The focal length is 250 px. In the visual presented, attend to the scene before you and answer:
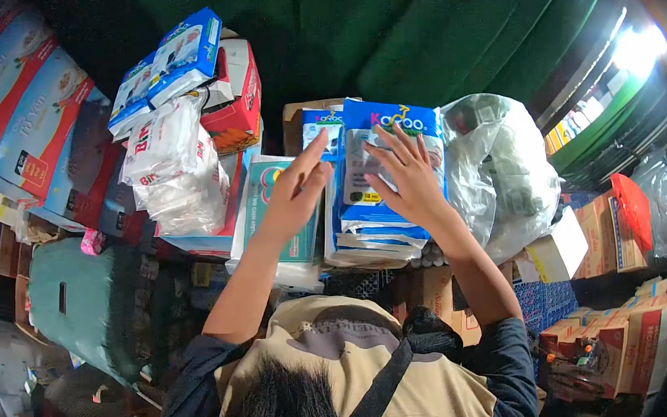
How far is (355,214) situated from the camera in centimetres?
39.8

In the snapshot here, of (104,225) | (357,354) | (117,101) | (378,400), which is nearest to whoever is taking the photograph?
(378,400)

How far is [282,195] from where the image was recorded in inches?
11.83

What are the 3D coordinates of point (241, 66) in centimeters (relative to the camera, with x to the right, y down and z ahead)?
(-22.1, -36.0, 52.5)

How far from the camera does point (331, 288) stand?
1341mm

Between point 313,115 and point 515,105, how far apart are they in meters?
0.67

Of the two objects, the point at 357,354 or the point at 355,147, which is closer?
the point at 357,354

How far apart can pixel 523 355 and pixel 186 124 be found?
69.1cm

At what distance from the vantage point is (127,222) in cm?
75.7

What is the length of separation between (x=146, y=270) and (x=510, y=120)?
54.50 inches

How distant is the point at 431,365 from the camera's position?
0.23 meters

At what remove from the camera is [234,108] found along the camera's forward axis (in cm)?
53.5

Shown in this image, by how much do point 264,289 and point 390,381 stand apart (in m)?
0.21

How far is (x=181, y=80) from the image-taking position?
43.8 cm

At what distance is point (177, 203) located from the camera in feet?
1.56

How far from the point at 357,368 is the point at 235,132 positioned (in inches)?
24.11

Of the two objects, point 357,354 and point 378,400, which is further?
point 357,354

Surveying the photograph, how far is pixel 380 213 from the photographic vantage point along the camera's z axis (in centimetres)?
39.5

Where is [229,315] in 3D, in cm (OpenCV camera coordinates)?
(-14.8, 15.2, 31.4)

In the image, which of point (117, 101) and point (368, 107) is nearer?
point (368, 107)

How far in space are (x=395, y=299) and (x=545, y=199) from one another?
35.30 inches

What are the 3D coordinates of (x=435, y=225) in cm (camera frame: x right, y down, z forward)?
(14.3, 2.2, 33.2)

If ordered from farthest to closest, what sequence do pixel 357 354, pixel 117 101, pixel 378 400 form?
1. pixel 117 101
2. pixel 357 354
3. pixel 378 400
